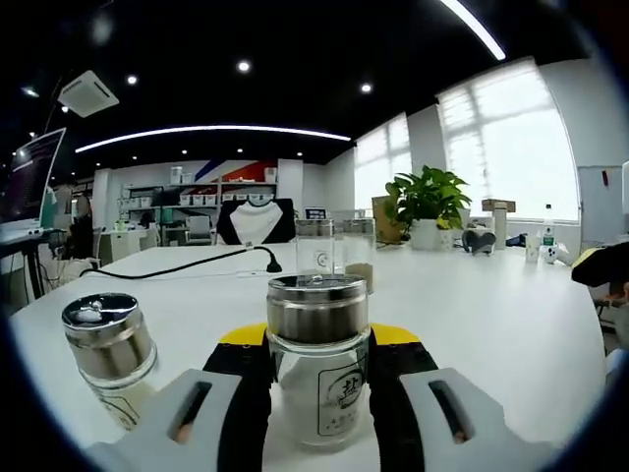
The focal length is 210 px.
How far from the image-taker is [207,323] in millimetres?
206

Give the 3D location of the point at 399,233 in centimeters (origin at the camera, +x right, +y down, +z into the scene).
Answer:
(38.6, -0.4, 96.5)

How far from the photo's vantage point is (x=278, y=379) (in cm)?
7.6

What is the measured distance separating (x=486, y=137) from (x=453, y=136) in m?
0.491

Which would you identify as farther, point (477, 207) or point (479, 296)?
point (477, 207)

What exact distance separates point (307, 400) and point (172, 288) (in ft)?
1.169

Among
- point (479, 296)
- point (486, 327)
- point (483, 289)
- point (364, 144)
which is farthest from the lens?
point (364, 144)

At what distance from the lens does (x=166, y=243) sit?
3.782 meters

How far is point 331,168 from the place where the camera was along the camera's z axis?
209.01 inches

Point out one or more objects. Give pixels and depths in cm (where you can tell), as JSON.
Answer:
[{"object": "potted plant", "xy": [428, 205], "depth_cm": 74.5}, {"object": "white counter", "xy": [491, 315]}, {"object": "steel-capped bottle", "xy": [110, 356]}, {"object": "black cable", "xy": [201, 262]}, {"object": "seasoning bottle", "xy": [318, 366], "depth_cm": 6.9}]

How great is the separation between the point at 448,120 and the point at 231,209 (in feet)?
8.955

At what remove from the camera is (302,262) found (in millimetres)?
277

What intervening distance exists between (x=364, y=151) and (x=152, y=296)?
4274 mm

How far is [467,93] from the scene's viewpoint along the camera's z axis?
5.344 feet

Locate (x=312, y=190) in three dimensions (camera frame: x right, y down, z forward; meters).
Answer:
(-0.237, -1.173, 5.418)

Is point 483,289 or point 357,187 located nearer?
point 483,289

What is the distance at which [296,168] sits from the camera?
524.8 cm

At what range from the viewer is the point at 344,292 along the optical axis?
7.7 centimetres
